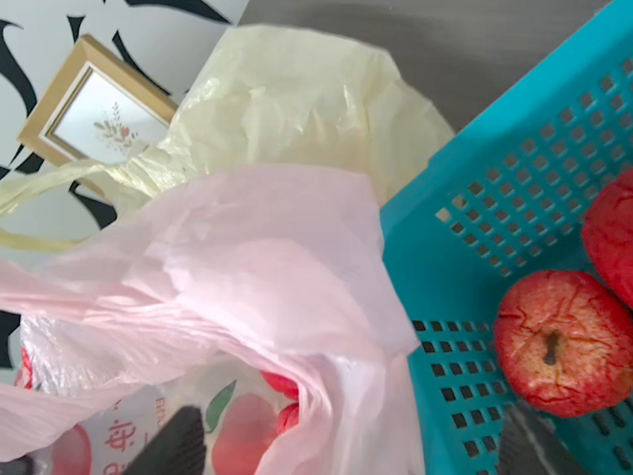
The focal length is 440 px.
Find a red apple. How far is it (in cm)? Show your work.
Location: (565, 344)
Opposite edges: (500, 364), (632, 319)
Apparent size = √((632 − 500)² + (364 − 319)²) = 139 px
True size ≈ 6.2 cm
Distance = focal length × true size ÷ apparent size = 440 × 6.2 ÷ 139 = 19.6 cm
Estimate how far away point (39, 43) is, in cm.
55.3
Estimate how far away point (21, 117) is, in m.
0.562
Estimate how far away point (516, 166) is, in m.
0.216
